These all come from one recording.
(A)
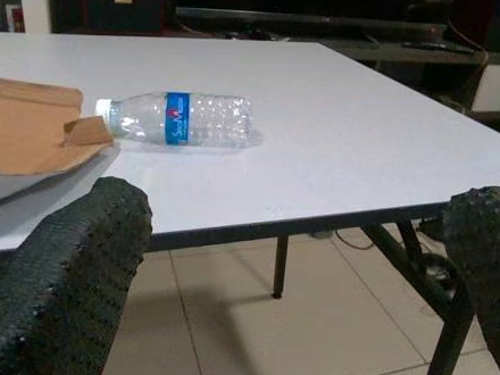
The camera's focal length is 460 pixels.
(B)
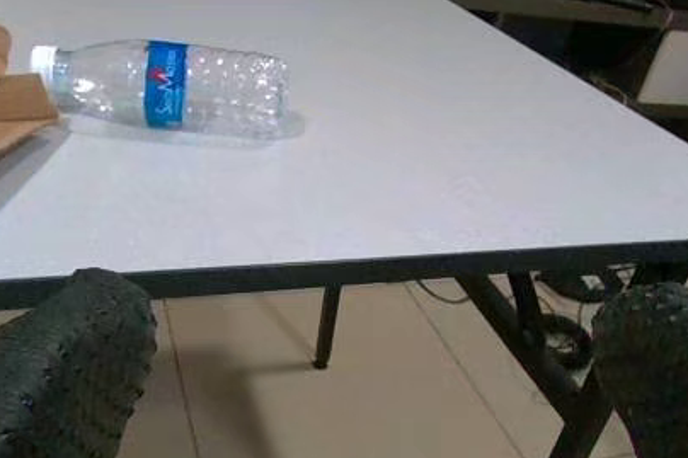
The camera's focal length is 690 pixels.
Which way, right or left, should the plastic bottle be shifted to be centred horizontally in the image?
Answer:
Right.
